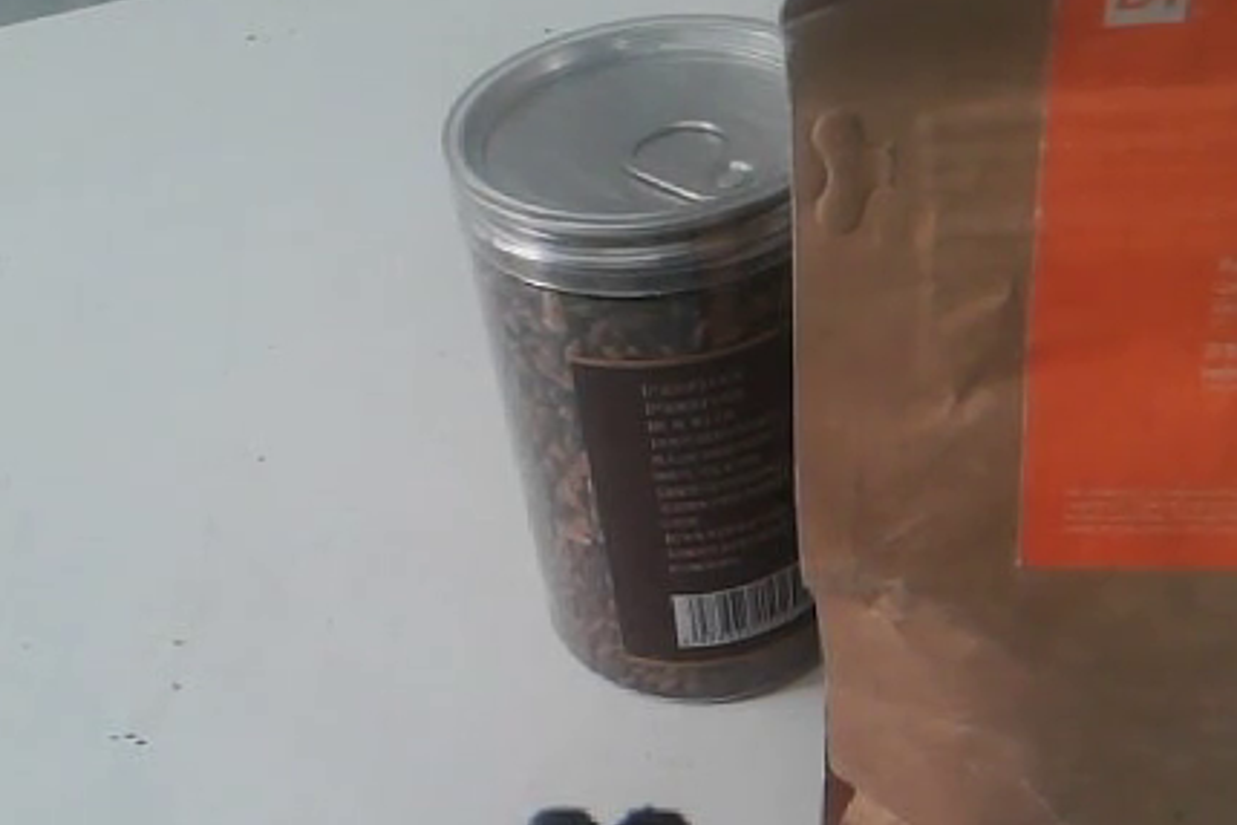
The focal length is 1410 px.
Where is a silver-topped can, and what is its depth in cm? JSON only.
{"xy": [635, 341], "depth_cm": 23.8}
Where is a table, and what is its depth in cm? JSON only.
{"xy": [102, 627], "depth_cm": 35.4}
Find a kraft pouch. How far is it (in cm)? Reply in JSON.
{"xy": [1140, 486], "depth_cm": 19.4}
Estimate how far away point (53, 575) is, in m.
0.371
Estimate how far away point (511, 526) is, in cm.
36.3
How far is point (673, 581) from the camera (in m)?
0.283
